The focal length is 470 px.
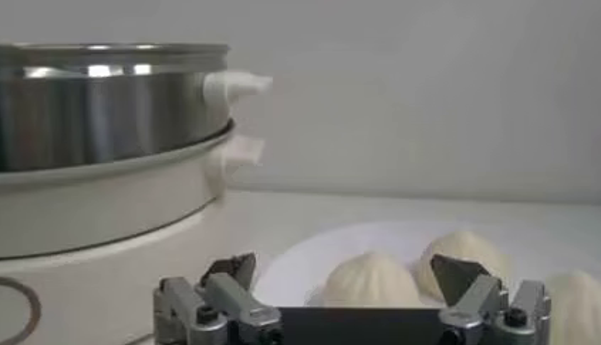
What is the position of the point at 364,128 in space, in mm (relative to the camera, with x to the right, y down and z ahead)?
(93, -64, 679)

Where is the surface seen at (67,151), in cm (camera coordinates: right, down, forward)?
(-13.4, -1.2, 27.6)

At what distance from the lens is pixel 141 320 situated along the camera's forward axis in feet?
1.142

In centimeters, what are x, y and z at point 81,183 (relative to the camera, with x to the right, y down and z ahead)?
(-13.2, 0.7, 29.2)

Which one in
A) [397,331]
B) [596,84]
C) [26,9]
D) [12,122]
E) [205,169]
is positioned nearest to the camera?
[397,331]

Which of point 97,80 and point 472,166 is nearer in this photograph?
point 97,80

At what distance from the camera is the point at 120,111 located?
290 mm

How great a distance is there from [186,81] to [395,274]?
0.210 m

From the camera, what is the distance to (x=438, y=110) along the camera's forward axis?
0.652 meters

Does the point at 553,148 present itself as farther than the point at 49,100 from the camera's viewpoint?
Yes

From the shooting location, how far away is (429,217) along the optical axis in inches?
24.02

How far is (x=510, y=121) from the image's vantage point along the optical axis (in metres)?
0.637

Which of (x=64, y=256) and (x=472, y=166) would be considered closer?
(x=64, y=256)

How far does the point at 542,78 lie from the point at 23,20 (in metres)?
0.775

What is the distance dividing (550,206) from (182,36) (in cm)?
58.1

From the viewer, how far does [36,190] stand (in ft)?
0.921

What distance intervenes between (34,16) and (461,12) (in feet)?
2.093

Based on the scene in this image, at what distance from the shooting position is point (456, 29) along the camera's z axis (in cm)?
62.0

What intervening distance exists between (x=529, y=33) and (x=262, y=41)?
0.367m

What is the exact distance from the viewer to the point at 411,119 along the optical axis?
0.663 meters

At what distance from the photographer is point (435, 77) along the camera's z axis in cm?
64.2

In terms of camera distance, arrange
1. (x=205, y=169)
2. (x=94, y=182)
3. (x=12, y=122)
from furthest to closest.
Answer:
(x=205, y=169) → (x=94, y=182) → (x=12, y=122)

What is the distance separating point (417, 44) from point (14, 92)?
508mm
